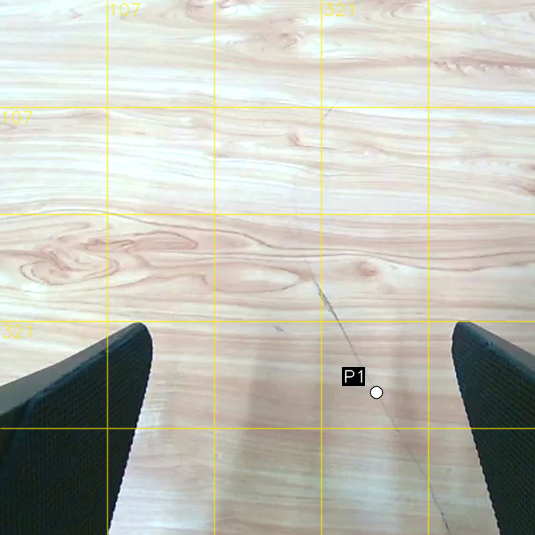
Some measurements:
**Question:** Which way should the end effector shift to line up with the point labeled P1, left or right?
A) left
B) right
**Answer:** B)

